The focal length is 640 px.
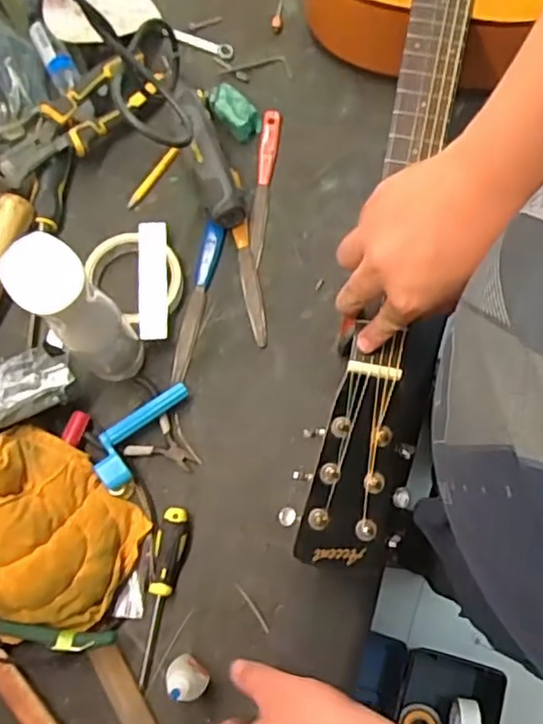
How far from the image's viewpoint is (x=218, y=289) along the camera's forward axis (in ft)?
2.12

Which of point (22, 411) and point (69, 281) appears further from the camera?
point (22, 411)

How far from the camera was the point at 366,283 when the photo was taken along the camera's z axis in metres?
0.44

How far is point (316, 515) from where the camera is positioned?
1.643 ft

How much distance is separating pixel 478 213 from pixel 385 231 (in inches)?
2.36

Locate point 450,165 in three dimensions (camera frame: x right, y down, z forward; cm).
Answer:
(11.1, -12.1, 39.8)

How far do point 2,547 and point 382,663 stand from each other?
88.0 centimetres

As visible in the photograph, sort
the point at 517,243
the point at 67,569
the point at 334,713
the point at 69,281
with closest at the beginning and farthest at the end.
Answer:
the point at 517,243 → the point at 334,713 → the point at 69,281 → the point at 67,569

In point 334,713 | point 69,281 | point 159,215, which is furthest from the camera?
point 159,215

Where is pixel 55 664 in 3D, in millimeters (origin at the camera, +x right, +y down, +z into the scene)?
(-189, 265, 549)

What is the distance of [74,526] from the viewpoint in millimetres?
548

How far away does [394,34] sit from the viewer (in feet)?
2.11

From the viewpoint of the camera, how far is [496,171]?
1.257 feet

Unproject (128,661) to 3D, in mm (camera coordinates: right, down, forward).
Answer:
(-124, 259, 540)

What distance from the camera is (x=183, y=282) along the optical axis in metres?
0.64

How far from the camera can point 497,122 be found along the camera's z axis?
14.81 inches

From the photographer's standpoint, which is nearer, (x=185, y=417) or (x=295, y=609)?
(x=295, y=609)

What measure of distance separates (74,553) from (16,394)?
0.15 meters

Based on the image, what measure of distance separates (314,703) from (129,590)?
0.709ft

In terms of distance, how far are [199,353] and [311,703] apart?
0.33 metres

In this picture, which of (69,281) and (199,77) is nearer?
(69,281)

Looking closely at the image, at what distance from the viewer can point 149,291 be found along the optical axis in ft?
2.06

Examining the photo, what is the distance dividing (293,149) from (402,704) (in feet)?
3.26
